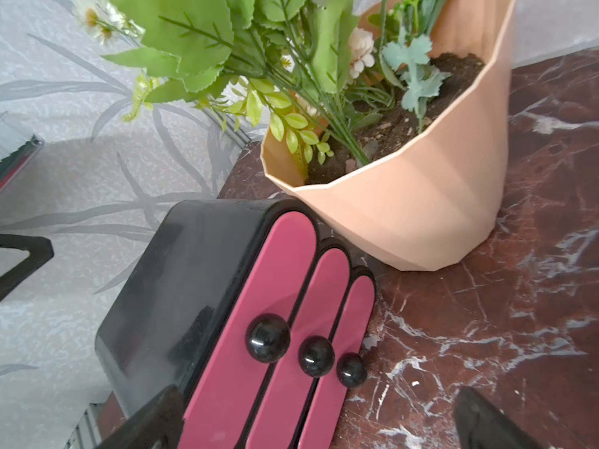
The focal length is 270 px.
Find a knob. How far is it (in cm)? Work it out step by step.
Pixel: (268, 338)
Opposite edges: (246, 334), (289, 342)
Size in the image = √((289 - 246)² + (342 - 334)²) = 44 px
Real size ≈ 2.9 cm
Depth = focal length · real size / size in the image = 270 · 2.9 / 44 = 17.8 cm
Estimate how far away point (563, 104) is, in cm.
29.5
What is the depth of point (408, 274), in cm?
30.8
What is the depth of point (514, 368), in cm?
22.0
